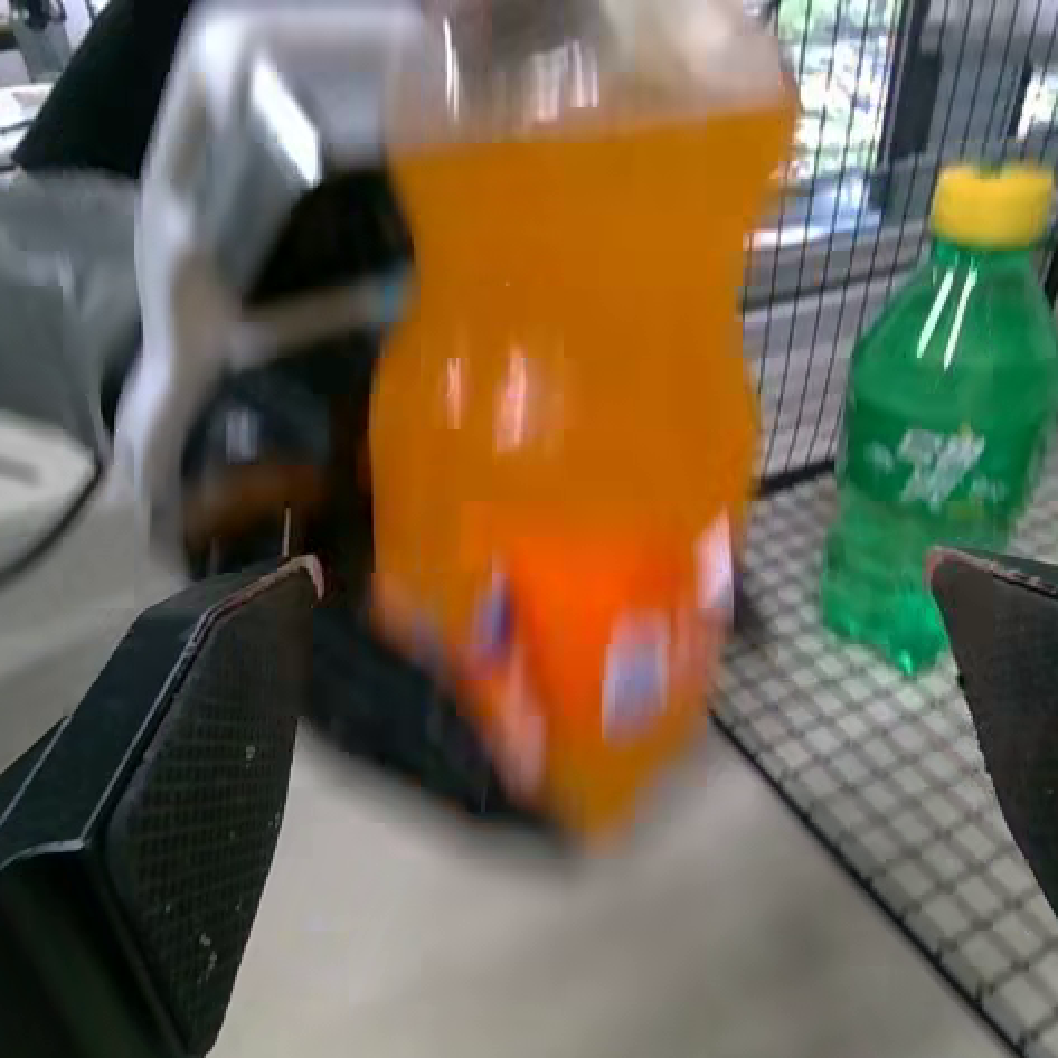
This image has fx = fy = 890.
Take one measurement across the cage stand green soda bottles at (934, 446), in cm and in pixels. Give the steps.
Physical size ≈ 15.8 cm
Opposite edges: (870, 646), (1025, 167)
Size in pixels = √((1025 - 870)² + (646 - 167)²) = 503 px
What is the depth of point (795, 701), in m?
0.296
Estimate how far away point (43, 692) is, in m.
0.308
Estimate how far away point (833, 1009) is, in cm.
20.9
